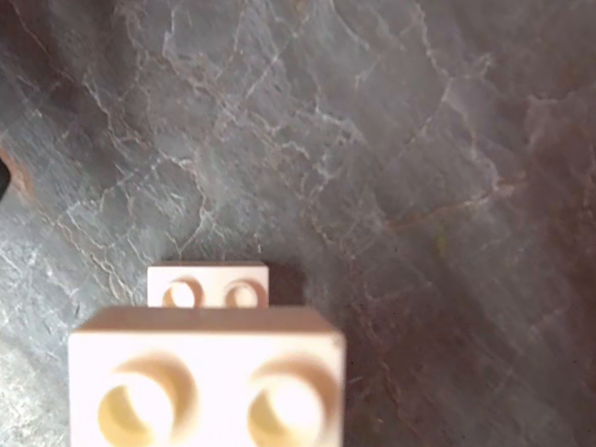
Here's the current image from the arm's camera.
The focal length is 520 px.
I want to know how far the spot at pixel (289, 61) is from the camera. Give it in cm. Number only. 16.0
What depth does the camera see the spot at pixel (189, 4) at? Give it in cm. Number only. 15.6
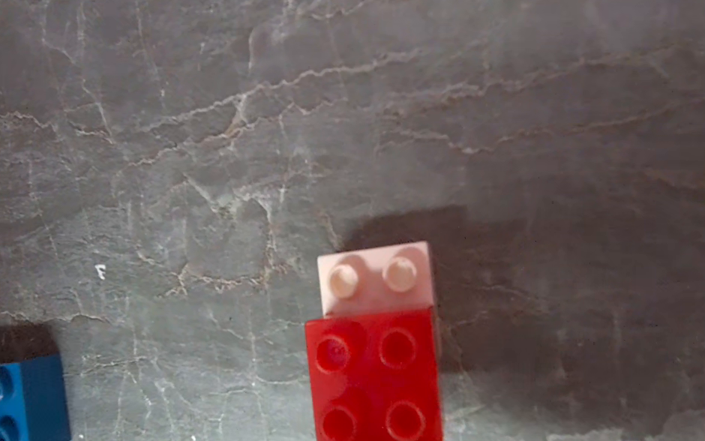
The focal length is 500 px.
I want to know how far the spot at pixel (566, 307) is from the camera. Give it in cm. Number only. 15.0
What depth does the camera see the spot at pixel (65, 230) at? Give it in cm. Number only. 18.7
